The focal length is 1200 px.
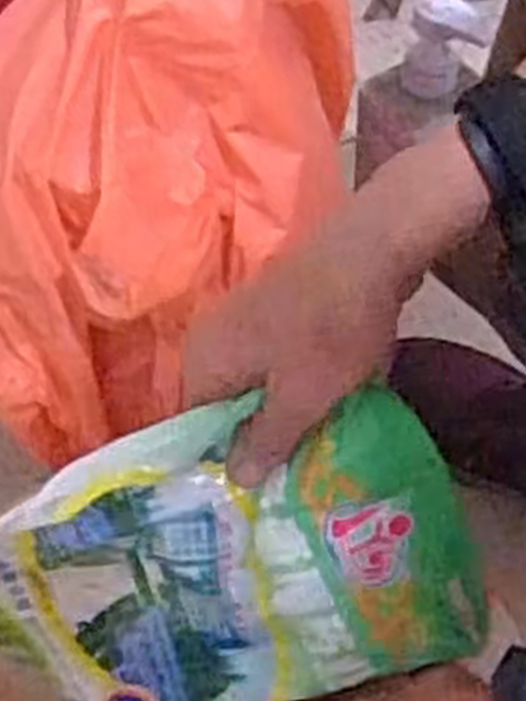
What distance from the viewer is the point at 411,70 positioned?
76.7 cm

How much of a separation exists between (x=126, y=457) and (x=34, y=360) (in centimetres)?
23.6

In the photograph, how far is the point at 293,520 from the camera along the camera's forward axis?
0.466 m

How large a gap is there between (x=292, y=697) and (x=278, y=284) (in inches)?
7.29

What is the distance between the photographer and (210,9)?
0.539 m

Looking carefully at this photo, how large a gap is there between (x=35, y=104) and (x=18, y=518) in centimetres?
21.4

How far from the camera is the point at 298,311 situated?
1.390 feet

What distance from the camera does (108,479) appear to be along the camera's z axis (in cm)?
45.0

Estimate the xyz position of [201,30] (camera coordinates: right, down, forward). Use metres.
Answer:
(-0.028, -0.145, 0.541)

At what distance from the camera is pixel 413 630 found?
0.477m

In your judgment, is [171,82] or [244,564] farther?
[171,82]

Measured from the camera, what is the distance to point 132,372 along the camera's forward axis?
0.686 meters

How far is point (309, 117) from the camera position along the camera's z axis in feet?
1.883

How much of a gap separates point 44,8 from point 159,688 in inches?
12.37

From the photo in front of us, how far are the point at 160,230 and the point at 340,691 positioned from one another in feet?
0.745

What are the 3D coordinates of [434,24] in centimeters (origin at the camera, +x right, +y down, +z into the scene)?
(10.5, -20.0, 72.5)

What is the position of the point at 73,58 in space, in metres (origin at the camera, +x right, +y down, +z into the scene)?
(-0.086, -0.134, 0.549)

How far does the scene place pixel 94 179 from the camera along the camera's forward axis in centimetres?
57.6
